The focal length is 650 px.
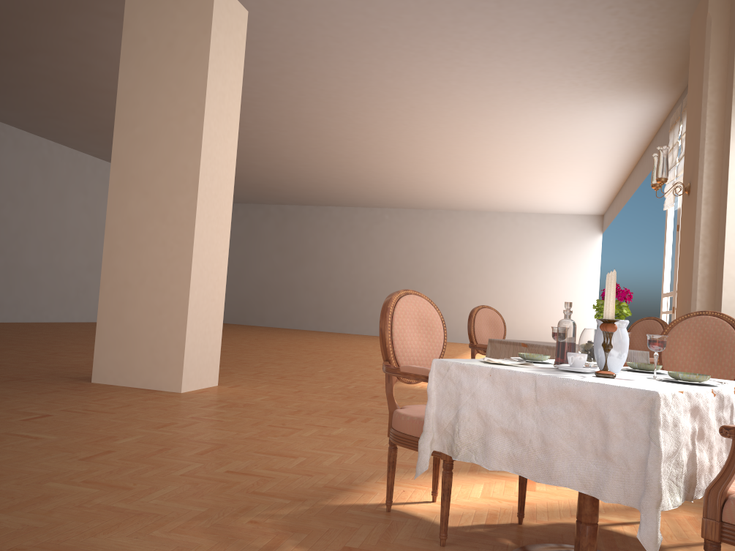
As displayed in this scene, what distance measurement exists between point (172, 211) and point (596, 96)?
6.25m

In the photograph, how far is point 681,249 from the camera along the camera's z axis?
5.26 m

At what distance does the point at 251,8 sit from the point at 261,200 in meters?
13.6

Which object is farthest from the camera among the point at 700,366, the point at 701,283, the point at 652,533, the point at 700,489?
the point at 701,283

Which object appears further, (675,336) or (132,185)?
(132,185)

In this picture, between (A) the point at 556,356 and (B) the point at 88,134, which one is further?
(B) the point at 88,134

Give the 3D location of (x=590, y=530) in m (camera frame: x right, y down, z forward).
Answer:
(0.73, 0.83, 2.11)

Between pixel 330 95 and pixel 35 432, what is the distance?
729 centimetres

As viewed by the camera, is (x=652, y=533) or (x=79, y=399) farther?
(x=79, y=399)

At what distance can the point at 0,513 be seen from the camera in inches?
91.5

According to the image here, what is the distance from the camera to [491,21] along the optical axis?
701cm

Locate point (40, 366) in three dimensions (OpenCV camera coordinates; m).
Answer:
(-3.34, 0.93, 6.61)

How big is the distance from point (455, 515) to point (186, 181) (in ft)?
13.0

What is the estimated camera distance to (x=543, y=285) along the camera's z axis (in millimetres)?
18966

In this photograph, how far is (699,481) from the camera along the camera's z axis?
1794 millimetres

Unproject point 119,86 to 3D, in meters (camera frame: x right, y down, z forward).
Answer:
(-2.23, -1.70, 5.86)

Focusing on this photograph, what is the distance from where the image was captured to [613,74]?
821 centimetres

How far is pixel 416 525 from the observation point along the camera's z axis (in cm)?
252

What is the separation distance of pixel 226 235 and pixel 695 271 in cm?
401

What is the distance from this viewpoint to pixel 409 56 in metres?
8.13

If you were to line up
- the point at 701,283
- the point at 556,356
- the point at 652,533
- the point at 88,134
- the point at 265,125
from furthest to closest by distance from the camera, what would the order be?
the point at 88,134, the point at 265,125, the point at 701,283, the point at 556,356, the point at 652,533

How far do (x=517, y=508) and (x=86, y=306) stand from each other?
14886mm

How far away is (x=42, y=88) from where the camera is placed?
34.7ft
